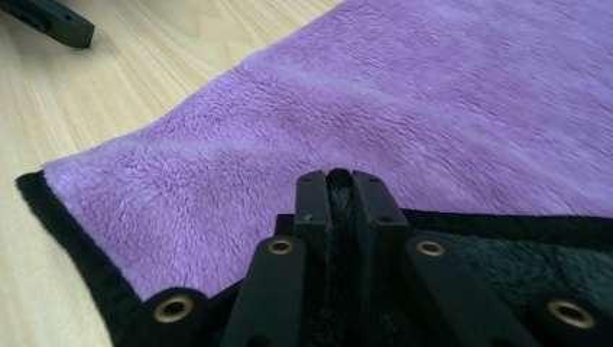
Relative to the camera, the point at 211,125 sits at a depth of 13 cm.
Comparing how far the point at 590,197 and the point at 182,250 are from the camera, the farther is the point at 590,197.
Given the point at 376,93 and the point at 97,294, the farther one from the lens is the point at 376,93.
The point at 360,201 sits 9 cm from the camera.
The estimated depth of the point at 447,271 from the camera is 6 cm.
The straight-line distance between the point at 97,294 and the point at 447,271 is 9 cm.
